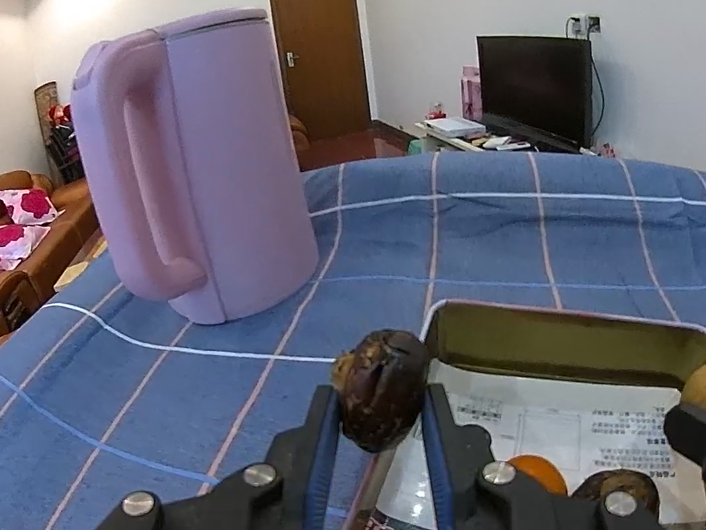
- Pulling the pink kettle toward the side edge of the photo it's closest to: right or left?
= left
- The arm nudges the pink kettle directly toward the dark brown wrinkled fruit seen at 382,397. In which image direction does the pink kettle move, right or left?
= right
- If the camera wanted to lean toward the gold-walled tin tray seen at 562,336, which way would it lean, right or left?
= right
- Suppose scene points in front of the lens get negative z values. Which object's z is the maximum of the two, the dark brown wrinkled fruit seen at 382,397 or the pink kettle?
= the dark brown wrinkled fruit
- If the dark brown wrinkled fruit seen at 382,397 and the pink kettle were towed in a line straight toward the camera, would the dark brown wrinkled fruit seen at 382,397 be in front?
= yes
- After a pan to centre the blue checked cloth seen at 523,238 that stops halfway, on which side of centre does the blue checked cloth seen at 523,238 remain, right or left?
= right
